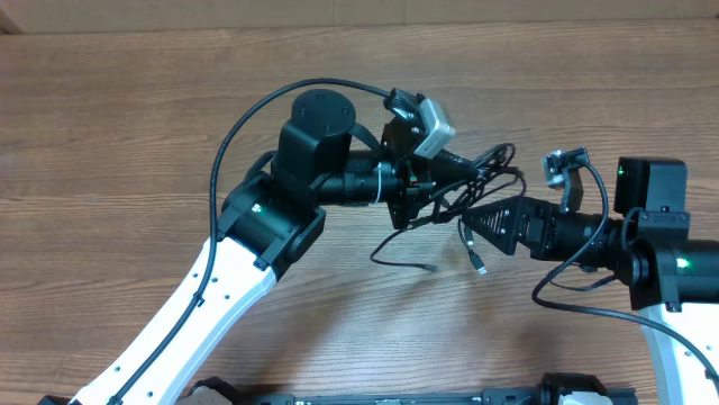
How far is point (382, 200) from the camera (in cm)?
53.4
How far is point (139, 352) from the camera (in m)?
0.411
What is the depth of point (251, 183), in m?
0.482
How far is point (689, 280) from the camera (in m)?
0.443
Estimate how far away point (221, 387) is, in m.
0.693
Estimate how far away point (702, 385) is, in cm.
41.6
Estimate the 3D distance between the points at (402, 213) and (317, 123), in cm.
13.6
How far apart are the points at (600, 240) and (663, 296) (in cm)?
11.3
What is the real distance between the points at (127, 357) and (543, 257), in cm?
42.2
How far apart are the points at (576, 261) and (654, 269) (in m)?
0.122
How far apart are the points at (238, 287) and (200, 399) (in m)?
0.269
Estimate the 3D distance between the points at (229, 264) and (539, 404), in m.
0.496
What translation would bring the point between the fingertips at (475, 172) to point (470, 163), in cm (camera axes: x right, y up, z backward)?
-0.8, 0.9, 0.8
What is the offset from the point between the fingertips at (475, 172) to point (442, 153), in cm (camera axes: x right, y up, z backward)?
-4.1, 1.9, 2.4
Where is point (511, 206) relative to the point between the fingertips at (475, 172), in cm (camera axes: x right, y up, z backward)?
3.9, -3.7, 0.2
